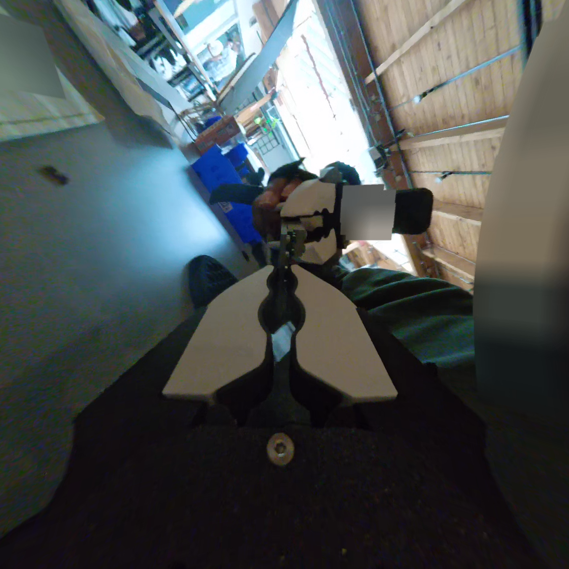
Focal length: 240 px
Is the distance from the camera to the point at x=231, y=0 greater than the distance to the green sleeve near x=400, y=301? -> Yes.
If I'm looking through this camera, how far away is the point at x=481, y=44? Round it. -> Roughly 246 cm.
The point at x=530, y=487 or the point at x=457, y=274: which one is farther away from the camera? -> The point at x=457, y=274.
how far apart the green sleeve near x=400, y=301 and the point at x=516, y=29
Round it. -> Roughly 351 cm.
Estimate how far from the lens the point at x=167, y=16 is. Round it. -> Roughly 224 cm.
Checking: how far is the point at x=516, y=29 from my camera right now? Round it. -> Roughly 215 cm.
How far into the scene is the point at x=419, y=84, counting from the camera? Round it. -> Roughly 338 cm.
